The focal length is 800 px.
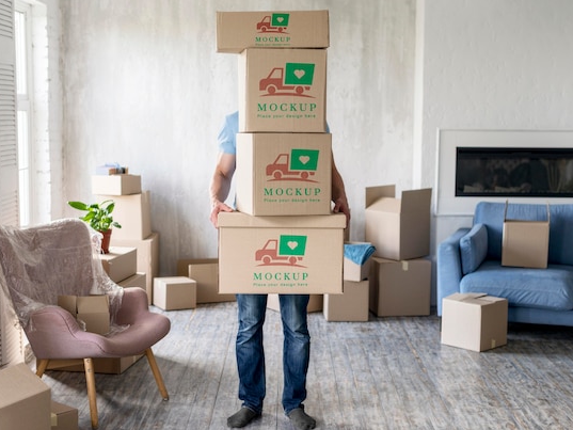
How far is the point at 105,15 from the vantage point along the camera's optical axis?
5940 mm

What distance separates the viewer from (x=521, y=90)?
556cm

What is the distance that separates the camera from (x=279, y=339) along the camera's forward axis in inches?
192

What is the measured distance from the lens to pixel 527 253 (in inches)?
198

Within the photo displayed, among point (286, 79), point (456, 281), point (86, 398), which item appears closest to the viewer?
point (286, 79)

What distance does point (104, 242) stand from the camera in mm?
4795

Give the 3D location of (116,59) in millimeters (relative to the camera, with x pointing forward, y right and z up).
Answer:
(5979, -1274, 1170)

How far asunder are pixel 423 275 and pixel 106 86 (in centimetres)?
273

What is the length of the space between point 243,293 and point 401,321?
232 centimetres

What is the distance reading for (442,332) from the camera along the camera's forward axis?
189 inches

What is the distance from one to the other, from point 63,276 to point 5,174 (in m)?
0.66

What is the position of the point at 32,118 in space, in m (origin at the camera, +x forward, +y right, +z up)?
(5.54, -1.77, 0.67)

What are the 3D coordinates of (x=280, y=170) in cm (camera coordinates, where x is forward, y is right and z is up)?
(303, -2, 17)

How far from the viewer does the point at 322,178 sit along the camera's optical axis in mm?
3064

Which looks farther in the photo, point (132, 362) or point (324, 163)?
point (132, 362)

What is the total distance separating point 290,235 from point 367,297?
2.28 m

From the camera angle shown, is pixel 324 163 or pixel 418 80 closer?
pixel 324 163

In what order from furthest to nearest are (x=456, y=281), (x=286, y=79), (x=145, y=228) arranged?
(x=145, y=228) > (x=456, y=281) > (x=286, y=79)

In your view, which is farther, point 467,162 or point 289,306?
point 467,162

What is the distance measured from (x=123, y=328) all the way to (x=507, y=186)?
3.10 m

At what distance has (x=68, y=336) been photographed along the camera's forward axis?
135 inches

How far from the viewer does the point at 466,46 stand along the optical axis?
18.2 ft

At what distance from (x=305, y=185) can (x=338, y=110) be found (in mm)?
3065
